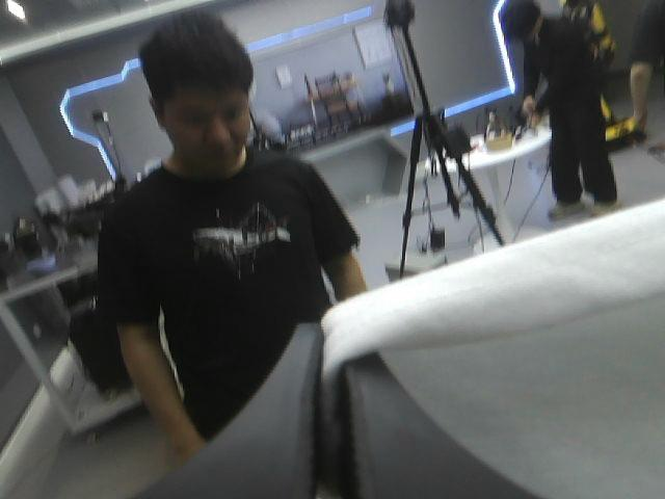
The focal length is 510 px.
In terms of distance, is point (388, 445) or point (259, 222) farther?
point (259, 222)

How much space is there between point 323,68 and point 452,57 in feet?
3.238

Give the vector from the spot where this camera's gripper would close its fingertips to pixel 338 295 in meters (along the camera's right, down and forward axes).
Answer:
(0.017, 0.103, 0.837)

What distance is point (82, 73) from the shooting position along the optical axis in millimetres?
3800

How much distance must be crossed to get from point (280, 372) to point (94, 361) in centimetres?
261.5

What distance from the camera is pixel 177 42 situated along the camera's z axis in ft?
2.140

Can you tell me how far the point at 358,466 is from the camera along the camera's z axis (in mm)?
67

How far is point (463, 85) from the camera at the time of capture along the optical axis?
12.872ft

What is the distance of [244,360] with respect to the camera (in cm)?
84.2

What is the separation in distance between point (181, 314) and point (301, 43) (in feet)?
10.665

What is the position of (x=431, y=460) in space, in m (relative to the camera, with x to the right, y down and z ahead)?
(0.013, 0.030, 0.067)

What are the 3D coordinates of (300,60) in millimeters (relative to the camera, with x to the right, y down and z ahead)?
(-200, -1187, 3744)

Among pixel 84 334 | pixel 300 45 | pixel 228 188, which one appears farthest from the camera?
pixel 300 45

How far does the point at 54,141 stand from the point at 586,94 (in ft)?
11.572

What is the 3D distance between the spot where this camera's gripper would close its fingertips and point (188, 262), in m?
0.705

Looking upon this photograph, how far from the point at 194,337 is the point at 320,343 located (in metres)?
0.772

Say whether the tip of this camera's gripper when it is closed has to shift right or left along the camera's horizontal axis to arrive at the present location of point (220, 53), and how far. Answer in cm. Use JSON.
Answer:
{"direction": "left", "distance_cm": 14.0}

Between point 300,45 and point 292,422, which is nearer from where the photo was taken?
point 292,422

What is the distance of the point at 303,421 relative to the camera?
0.254 ft

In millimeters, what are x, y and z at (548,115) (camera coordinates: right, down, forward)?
(1159, -571, 2731)

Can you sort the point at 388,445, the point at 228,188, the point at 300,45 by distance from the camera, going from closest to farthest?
the point at 388,445
the point at 228,188
the point at 300,45

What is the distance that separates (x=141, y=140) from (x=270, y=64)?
1134 mm

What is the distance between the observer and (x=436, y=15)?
3849 millimetres

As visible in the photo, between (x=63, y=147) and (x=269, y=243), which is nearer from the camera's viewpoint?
(x=269, y=243)

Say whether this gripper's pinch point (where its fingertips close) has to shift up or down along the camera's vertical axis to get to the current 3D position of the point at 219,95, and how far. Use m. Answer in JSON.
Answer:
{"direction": "up", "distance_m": 0.202}

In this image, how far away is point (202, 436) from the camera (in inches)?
36.01

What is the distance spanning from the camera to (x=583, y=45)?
250.9 cm
